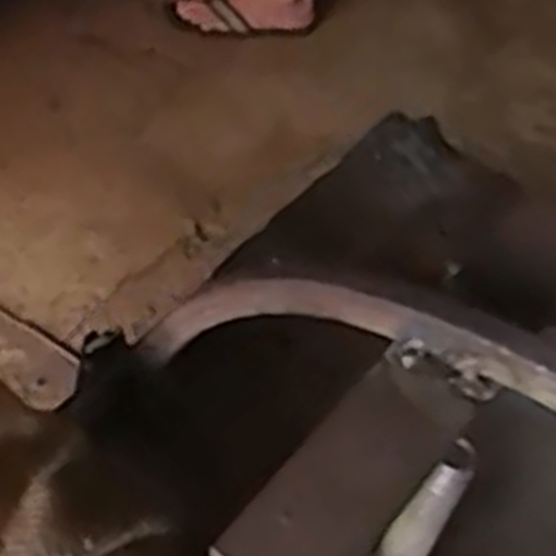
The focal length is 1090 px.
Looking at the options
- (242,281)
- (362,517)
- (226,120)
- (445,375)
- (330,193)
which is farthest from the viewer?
(226,120)

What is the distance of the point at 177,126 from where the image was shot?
174.2 centimetres

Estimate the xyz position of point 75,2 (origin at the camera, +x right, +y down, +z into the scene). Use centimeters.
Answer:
(-36.1, -49.4, 192.3)

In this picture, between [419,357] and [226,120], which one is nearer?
[419,357]

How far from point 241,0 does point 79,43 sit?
29.3cm

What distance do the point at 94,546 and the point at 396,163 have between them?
248mm

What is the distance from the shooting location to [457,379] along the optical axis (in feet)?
0.826

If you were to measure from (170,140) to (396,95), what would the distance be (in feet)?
1.270

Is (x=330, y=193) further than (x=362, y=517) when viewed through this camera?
Yes

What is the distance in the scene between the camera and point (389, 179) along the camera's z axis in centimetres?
44.3

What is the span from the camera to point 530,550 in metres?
0.334

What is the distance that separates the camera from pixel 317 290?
27.0cm

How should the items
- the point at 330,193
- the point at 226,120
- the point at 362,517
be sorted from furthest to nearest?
the point at 226,120, the point at 330,193, the point at 362,517

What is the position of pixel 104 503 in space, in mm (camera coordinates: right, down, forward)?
(-41, 53, 254)

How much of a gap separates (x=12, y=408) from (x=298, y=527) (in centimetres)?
8.3

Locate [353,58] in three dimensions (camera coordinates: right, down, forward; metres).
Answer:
(0.128, -0.375, 1.881)

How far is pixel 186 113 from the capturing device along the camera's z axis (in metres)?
1.752

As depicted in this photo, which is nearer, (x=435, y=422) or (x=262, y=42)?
(x=435, y=422)

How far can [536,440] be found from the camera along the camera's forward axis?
35.7 centimetres

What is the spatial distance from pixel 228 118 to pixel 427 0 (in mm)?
472

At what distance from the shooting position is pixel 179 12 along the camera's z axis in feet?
6.082

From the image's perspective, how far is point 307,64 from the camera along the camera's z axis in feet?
6.015

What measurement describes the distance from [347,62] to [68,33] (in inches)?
19.41
